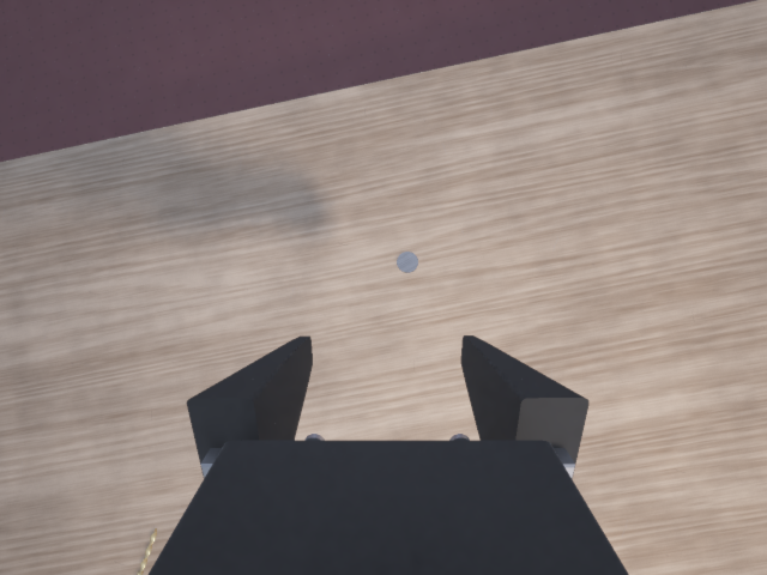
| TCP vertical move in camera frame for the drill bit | Down |
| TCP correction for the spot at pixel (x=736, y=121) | Right: 32.9 centimeters, then up: 11.6 centimeters |
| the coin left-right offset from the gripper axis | Right: 1.9 centimeters |
